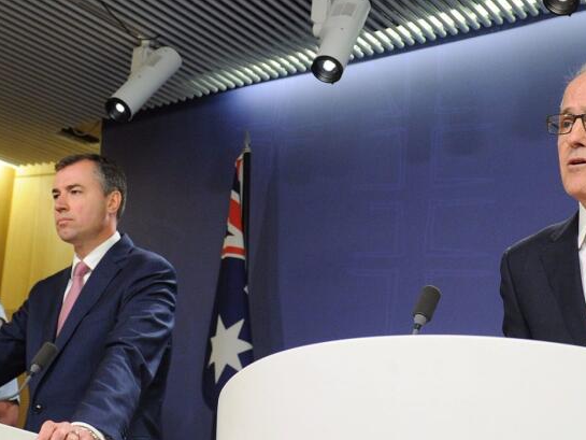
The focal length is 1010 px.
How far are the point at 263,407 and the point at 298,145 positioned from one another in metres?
4.10

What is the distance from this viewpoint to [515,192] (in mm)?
4503

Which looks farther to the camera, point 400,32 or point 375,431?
point 400,32

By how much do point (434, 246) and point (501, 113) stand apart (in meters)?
0.69

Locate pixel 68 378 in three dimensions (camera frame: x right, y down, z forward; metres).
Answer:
(-0.63, 0.45, 2.86)

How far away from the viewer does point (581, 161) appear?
2.29 metres

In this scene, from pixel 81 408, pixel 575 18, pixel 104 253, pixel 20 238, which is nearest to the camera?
pixel 81 408

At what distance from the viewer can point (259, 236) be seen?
534cm

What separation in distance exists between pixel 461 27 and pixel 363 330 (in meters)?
1.51

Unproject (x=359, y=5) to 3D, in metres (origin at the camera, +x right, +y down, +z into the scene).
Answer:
(0.29, -0.92, 4.32)

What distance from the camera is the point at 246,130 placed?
5575mm

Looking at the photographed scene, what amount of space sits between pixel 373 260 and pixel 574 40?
1.36m

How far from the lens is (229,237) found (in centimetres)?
507

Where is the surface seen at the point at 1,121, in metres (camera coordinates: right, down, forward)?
(-1.81, -0.61, 6.22)

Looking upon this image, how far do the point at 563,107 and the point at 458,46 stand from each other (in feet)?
8.53

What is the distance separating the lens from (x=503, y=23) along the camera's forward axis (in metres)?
4.76

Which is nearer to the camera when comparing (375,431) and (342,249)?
(375,431)

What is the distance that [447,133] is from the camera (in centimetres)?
483

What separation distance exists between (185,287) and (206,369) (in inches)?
28.7

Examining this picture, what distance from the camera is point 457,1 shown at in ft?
15.0

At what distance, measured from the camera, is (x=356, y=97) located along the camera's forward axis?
17.0 ft

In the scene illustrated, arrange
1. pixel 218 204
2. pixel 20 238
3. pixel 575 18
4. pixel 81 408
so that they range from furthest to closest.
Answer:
pixel 20 238
pixel 218 204
pixel 575 18
pixel 81 408

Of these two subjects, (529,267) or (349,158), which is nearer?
(529,267)
